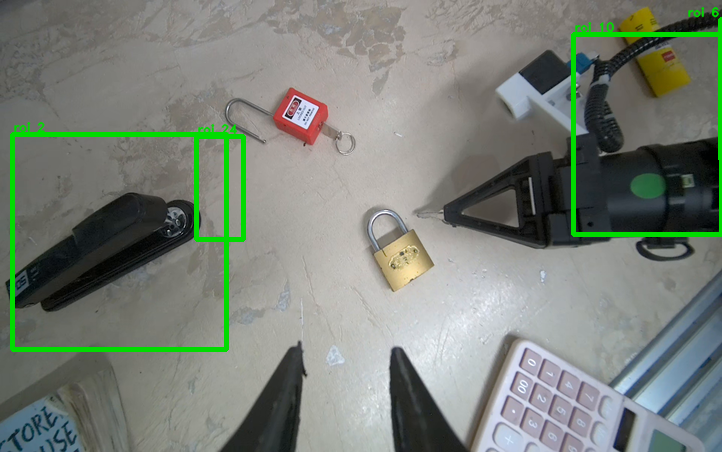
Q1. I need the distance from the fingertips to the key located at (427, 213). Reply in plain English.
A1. That's about 20.3 centimeters.

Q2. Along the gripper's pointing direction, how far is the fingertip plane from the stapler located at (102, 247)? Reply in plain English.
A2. 11.3 centimeters along the approach axis.

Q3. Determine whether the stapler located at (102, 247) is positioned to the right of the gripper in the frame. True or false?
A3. False

